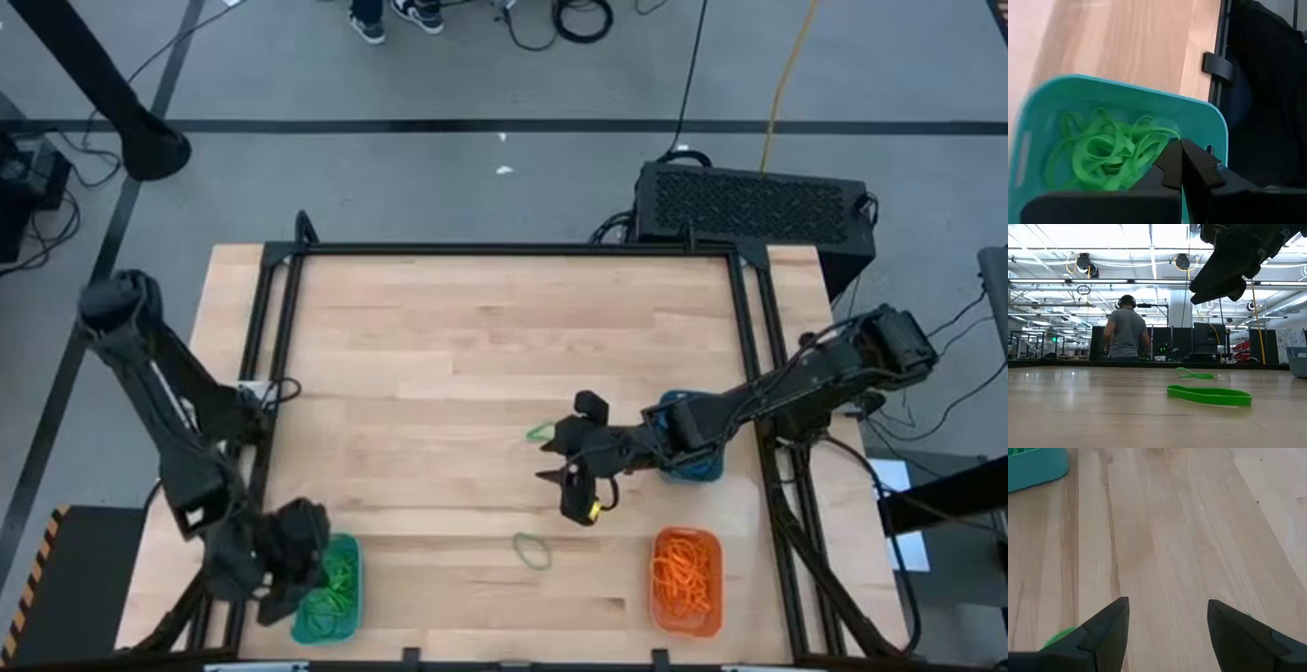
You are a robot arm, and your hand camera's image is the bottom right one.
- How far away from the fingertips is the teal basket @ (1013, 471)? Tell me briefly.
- Something like 33.1 cm.
